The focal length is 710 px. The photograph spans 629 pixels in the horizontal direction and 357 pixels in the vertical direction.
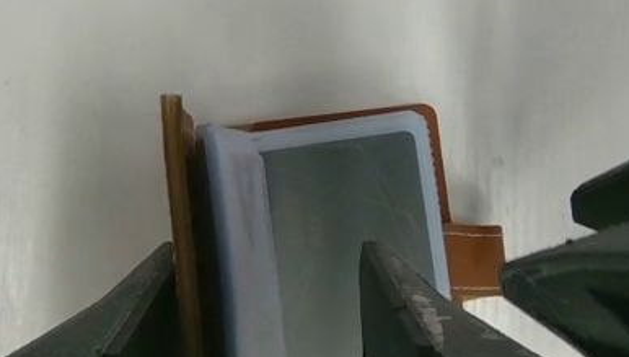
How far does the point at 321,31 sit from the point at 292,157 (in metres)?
0.043

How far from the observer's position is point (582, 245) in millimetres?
157

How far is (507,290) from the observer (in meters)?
0.187

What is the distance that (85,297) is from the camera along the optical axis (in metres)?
0.181

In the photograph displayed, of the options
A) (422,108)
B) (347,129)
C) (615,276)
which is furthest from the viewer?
(422,108)

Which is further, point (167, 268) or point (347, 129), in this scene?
point (347, 129)

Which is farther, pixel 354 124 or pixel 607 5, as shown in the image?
pixel 607 5

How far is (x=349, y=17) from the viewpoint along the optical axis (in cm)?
21.1

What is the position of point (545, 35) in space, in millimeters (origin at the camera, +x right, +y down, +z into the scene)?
(76, -48, 237)

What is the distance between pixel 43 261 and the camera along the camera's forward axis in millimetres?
177

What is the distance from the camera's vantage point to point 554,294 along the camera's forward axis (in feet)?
0.560

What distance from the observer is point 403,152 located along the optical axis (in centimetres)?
19.9

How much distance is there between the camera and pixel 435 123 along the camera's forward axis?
0.724ft

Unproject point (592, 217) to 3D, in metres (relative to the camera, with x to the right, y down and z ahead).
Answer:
(0.079, 0.011, 0.205)

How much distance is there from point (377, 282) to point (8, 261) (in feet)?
0.340

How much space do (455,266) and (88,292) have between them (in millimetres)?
104

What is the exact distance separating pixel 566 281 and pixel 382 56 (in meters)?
0.088

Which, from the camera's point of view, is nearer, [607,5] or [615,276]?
[615,276]

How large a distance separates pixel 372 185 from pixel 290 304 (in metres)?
0.040

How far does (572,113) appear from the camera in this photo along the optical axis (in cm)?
24.0

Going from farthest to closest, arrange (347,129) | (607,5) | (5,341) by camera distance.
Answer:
(607,5), (347,129), (5,341)

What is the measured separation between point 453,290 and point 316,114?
0.066 meters

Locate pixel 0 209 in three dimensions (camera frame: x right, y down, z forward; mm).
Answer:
(-79, 8, 174)
